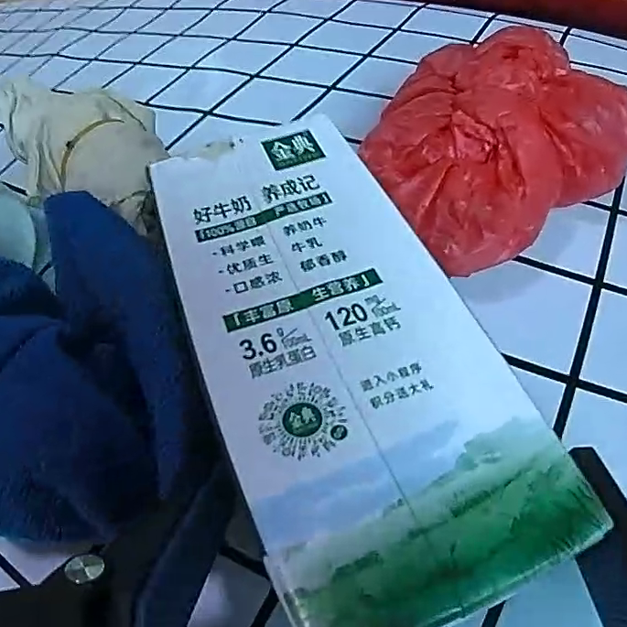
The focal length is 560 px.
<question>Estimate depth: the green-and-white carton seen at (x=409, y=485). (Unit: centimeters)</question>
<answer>8.4</answer>
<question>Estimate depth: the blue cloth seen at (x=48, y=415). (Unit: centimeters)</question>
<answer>9.6</answer>
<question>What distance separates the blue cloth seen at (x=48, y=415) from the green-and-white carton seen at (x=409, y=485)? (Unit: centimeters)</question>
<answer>7.3</answer>
